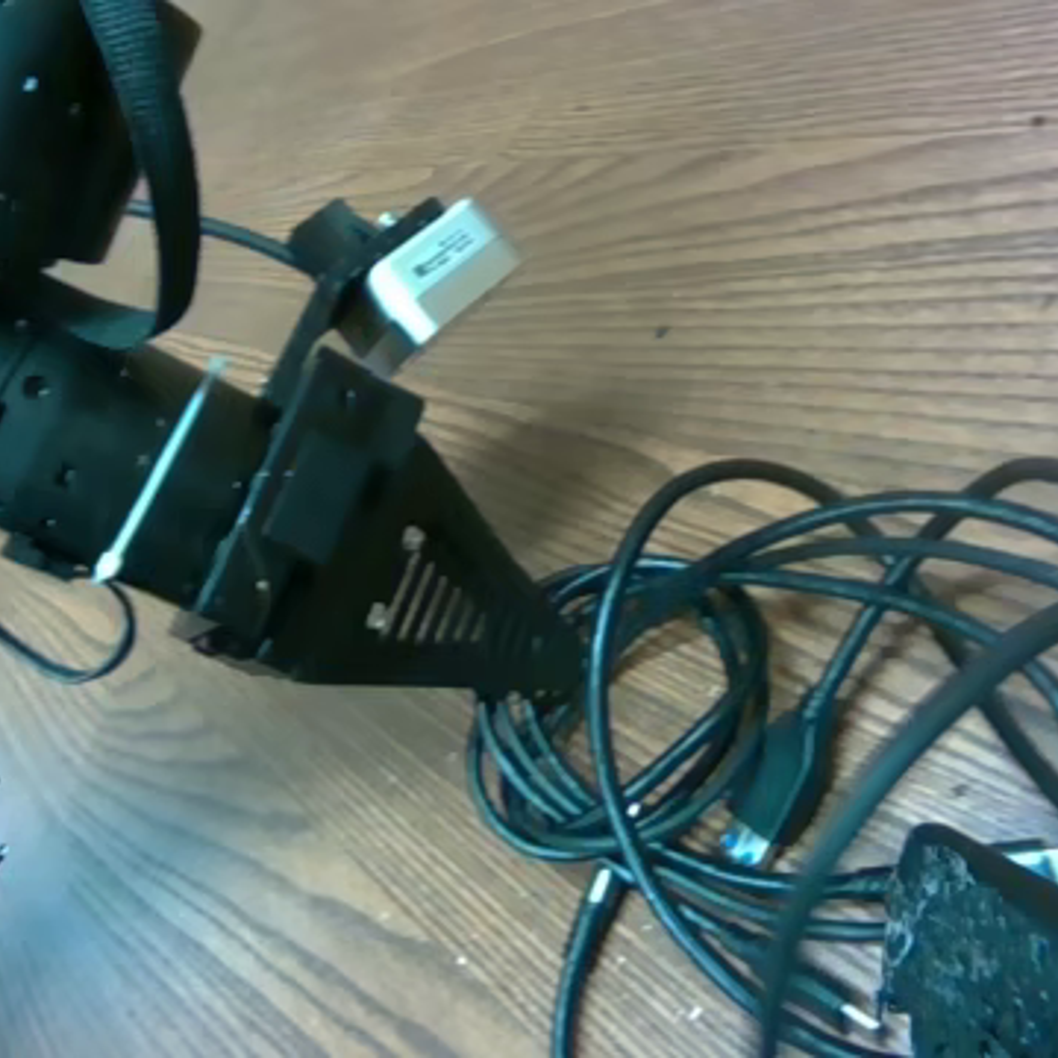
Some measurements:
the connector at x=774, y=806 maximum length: 3.9 cm
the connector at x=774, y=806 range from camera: 22.3 cm
